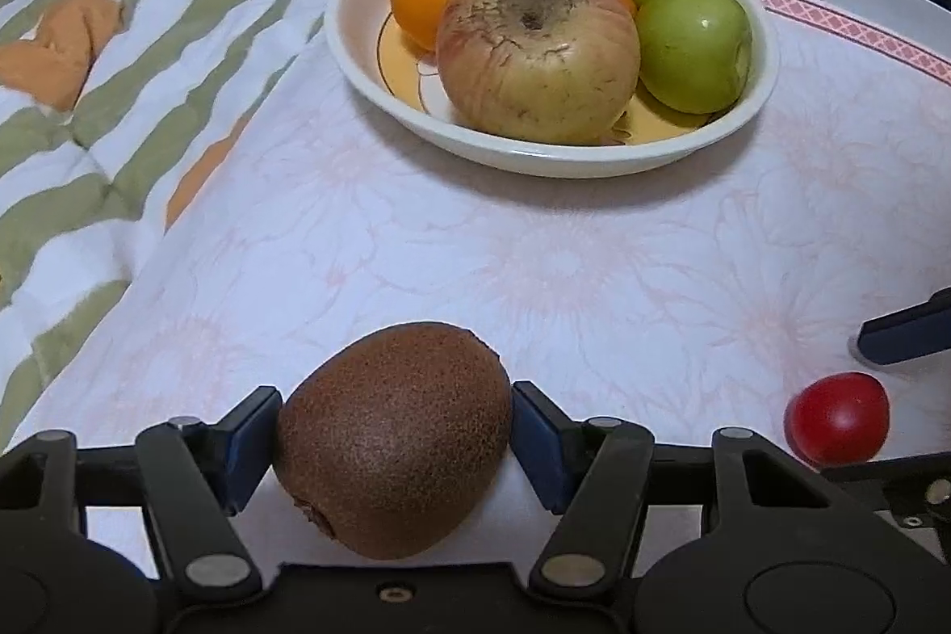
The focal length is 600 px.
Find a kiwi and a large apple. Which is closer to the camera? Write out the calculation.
Kiwi: pixel (395, 432), depth: about 12.6 cm
Large apple: pixel (539, 49), depth: about 17.5 cm
Comparison: 12.6 < 17.5
Closer to the camera: kiwi
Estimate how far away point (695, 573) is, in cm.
5.7
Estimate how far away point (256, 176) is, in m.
0.254
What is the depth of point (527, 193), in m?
0.221
